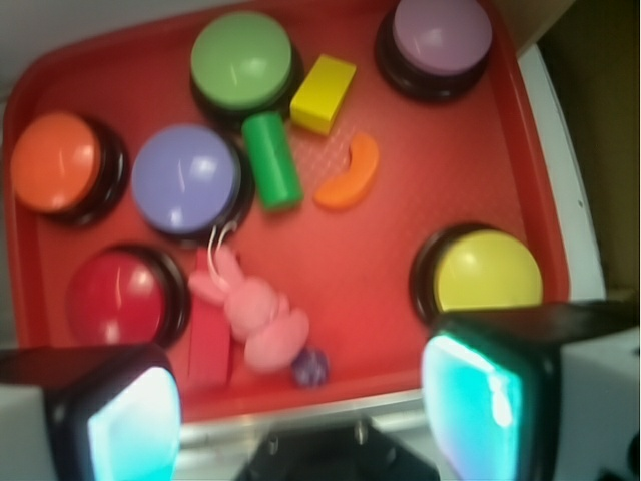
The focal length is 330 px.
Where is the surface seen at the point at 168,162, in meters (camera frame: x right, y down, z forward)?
(-0.089, -0.054, 0.214)

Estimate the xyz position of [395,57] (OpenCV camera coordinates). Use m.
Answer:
(0.065, -0.135, 0.231)

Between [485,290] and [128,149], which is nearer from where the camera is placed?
[485,290]

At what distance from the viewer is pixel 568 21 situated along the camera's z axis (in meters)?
0.233

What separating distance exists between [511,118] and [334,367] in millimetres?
229

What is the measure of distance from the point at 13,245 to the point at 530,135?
1.318 feet

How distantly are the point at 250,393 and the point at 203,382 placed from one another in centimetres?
3.4

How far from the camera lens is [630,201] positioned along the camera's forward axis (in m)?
0.218

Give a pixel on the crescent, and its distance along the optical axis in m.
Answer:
(349, 173), 0.235 m

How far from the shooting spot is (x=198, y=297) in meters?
0.225

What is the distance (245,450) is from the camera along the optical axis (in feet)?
0.756

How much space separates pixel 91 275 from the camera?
216 millimetres

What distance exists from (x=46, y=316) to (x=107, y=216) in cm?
9.4

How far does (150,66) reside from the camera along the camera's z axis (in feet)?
0.840

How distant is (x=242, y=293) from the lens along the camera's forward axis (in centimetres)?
21.0

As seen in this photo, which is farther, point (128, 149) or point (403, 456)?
point (128, 149)

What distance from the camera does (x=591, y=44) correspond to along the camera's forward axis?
0.725ft
